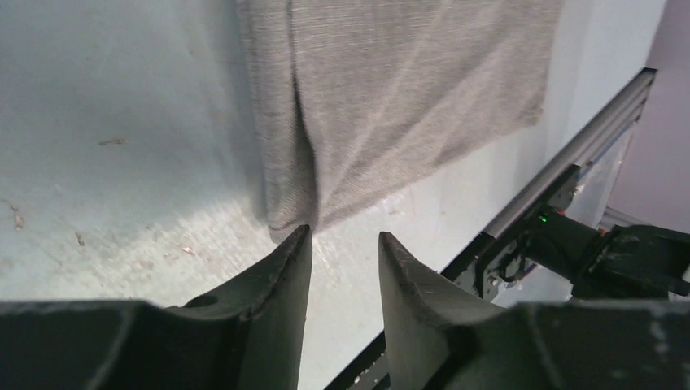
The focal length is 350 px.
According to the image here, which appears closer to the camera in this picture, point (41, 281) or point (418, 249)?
point (41, 281)

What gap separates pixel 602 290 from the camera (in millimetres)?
333

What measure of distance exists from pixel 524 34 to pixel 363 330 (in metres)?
0.250

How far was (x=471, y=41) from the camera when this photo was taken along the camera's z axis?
0.211 m

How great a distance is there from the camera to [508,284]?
17.77 inches

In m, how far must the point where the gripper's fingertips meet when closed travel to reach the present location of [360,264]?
0.093

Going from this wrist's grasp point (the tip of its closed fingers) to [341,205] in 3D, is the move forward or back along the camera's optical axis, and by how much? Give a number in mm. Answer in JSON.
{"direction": "forward", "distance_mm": 47}

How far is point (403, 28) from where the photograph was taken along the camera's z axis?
6.85 inches

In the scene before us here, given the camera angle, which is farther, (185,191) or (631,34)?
(631,34)

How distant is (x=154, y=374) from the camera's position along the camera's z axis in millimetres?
36

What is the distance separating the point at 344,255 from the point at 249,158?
0.099 meters

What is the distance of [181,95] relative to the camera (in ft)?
0.407

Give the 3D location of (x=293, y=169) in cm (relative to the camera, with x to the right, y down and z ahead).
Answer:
(-2.5, -1.3, 16.6)

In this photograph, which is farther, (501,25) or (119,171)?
(501,25)

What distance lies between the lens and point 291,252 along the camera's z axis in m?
0.111

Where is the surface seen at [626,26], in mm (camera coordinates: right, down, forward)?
(294, -179, 364)

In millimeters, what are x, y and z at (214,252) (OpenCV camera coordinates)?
(-61, 26, 160)

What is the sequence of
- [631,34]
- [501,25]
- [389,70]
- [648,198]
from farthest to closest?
[648,198]
[631,34]
[501,25]
[389,70]

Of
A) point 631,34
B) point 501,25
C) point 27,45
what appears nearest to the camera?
point 27,45

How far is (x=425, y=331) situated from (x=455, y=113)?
0.652 ft

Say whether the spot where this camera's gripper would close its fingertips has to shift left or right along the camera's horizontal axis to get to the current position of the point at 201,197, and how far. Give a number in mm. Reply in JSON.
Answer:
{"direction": "left", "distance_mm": 59}

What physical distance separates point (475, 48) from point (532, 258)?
28.3 cm

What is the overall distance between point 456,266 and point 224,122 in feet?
0.927

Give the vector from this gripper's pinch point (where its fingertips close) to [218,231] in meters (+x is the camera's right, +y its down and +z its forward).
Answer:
(-0.056, -0.002, 0.008)

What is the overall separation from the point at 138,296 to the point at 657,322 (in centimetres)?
16.5

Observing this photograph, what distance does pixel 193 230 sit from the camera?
14.9 centimetres

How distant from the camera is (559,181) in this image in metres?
0.413
